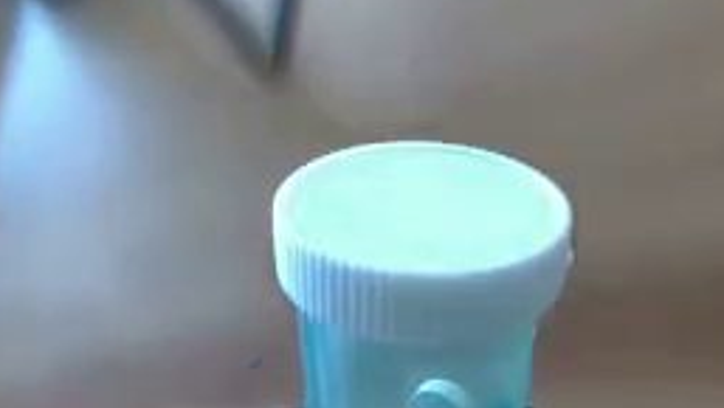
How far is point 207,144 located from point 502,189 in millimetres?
317

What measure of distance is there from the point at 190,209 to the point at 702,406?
0.220 m

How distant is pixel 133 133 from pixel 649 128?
0.779 ft

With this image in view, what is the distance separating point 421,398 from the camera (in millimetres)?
85

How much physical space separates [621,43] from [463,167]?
23.5 cm

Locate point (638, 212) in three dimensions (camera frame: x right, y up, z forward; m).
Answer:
(0.083, -0.003, 0.279)

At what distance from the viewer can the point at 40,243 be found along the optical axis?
0.423 meters

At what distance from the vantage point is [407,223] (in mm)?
85

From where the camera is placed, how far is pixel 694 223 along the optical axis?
268 mm

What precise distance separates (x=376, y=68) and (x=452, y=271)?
29.3cm

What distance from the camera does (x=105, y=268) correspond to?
1.283 feet

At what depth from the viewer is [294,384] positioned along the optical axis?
1.020 ft

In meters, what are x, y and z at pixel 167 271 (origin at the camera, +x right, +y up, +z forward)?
(-0.080, -0.028, 0.370)

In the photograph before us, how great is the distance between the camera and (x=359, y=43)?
37.8 centimetres

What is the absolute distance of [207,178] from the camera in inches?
15.17

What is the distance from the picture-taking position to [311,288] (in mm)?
84

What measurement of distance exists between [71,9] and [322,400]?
464 mm

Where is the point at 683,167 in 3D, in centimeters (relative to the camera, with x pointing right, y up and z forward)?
(9.6, 1.0, 27.9)
